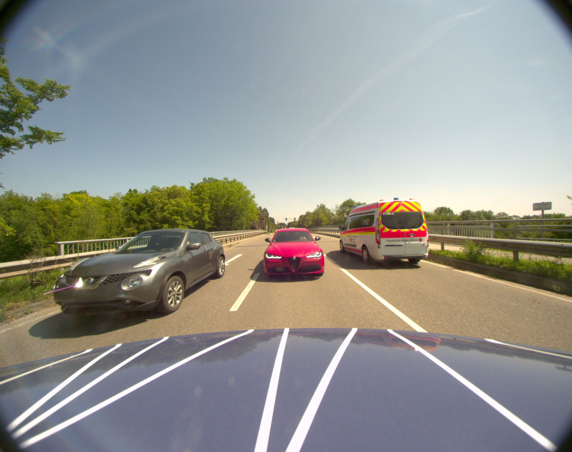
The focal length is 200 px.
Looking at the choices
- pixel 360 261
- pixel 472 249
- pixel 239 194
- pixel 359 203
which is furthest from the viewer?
pixel 359 203

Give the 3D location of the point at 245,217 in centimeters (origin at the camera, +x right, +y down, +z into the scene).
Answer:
(-997, -252, 4821)

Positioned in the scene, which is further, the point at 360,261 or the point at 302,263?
the point at 360,261

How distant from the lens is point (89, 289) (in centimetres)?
310

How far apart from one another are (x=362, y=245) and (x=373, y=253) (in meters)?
1.01

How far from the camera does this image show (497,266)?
5931 mm

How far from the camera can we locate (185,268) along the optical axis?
4317 millimetres

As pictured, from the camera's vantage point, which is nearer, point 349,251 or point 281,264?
point 281,264

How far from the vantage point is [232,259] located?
35.2 ft

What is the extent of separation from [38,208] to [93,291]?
235ft

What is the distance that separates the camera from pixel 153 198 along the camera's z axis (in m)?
41.4

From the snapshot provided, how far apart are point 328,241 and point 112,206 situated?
65.8m

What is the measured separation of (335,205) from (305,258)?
56.4 metres

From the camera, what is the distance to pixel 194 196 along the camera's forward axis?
41.8 m

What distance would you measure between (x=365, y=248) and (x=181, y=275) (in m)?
6.02

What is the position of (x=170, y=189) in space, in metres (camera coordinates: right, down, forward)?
(-24.76, -8.35, 42.79)

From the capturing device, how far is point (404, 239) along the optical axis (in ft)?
17.1

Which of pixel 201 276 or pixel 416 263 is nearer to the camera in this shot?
pixel 201 276

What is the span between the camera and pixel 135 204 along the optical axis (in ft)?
136

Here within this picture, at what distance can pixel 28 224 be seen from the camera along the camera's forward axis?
40.7 metres

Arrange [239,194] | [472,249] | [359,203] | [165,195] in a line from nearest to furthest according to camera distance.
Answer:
[472,249], [165,195], [239,194], [359,203]

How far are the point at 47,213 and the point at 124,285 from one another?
73.6 m

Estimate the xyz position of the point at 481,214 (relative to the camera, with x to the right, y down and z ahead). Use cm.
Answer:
(6931, -482, 7168)
